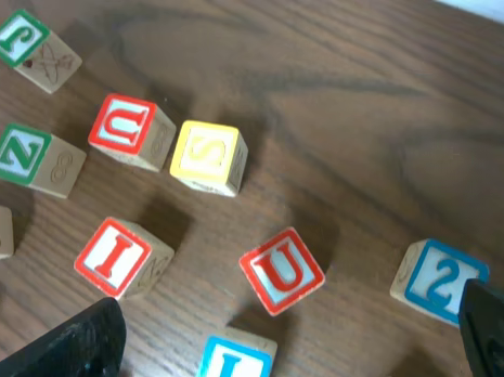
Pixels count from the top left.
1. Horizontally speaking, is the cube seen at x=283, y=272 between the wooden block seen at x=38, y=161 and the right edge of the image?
yes
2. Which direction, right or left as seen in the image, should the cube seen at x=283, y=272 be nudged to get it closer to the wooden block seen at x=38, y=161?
left
